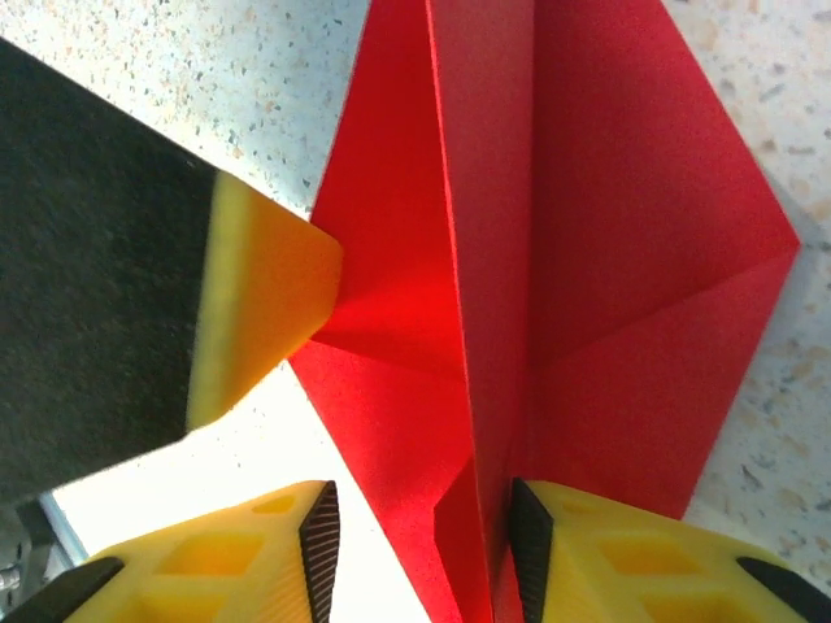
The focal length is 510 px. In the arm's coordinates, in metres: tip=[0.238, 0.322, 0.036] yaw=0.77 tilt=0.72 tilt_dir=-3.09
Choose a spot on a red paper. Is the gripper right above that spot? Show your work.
Red paper: pixel (547, 201)
Going straight down, the gripper lands at: (493, 465)
Gap right in the picture ≈ 0.014 m
Gap up in the picture ≈ 0.057 m
Picture right, in the arm's axes = (cos(yaw), sin(yaw)) = (cos(0.77), sin(0.77)) = (0.718, 0.696)
Picture up, in the arm's axes = (-sin(yaw), cos(yaw)) = (-0.696, 0.718)
Move = gap right × picture right + gap up × picture up = 0.014 × (0.718, 0.696) + 0.057 × (-0.696, 0.718) = (-0.030, 0.051) m
New position = tip + move = (0.238, 0.322) + (-0.030, 0.051) = (0.208, 0.373) m
Length of the move = √((-0.030)² + 0.051²) = 0.059 m
Lined up (within 0.02 m)? 0.059 ≥ 0.02, so no
